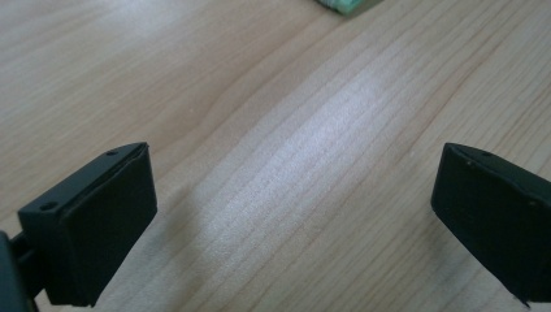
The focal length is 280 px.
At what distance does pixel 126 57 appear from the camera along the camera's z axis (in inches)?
5.40

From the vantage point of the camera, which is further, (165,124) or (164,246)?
(165,124)

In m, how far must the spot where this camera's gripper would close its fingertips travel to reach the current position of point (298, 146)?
0.009

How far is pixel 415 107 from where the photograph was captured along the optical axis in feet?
0.400

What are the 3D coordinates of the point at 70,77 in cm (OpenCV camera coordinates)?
(-9.7, -3.8, 13.3)

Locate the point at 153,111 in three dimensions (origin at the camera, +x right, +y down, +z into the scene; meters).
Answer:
(-0.054, -0.020, 0.124)

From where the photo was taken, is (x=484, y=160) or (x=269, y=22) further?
(x=269, y=22)

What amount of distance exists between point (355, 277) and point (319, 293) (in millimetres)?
13

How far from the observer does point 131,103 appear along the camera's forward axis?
12.6 cm

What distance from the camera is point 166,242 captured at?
10.1 cm

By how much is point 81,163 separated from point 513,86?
0.623ft

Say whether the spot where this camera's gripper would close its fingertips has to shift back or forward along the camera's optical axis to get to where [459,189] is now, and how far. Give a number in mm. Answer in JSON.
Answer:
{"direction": "back", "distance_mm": 30}

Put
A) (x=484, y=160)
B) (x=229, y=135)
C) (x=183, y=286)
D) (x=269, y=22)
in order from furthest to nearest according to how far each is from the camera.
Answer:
(x=269, y=22), (x=229, y=135), (x=183, y=286), (x=484, y=160)

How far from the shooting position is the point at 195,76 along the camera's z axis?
0.132 m

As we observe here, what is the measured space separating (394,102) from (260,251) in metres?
0.085

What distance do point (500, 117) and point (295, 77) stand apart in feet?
0.294

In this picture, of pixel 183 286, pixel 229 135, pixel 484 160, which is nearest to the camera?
pixel 484 160

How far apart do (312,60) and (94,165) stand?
102 millimetres

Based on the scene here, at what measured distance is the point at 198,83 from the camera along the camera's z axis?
0.130 m

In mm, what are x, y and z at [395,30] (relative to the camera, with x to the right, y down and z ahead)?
(60, -63, 140)

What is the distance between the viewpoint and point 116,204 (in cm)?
6.8

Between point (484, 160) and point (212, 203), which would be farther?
point (212, 203)

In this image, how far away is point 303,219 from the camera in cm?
10.4

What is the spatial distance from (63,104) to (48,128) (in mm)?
12

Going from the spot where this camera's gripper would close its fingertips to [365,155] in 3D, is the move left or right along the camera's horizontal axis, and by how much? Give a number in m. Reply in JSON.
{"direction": "right", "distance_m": 0.032}

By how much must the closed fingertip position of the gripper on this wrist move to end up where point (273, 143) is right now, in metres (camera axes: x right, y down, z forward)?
(-0.006, -0.001, 0.009)

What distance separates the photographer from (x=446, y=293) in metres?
0.093
